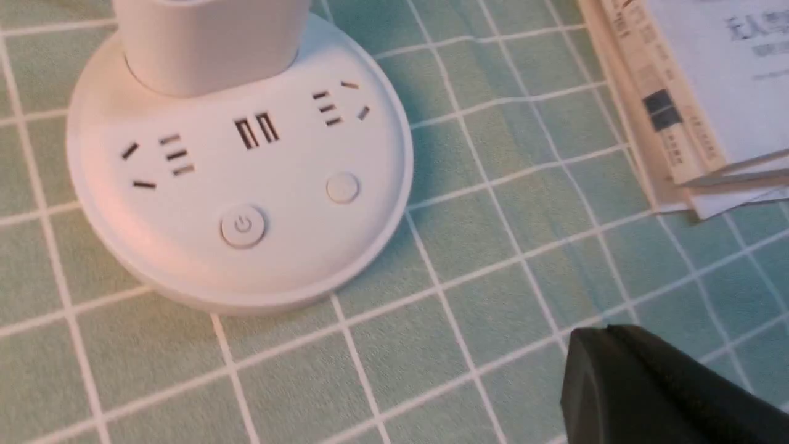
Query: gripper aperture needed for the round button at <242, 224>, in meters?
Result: It's about 0.015 meters across.
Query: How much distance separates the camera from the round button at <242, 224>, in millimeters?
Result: Estimated at 200 millimeters.
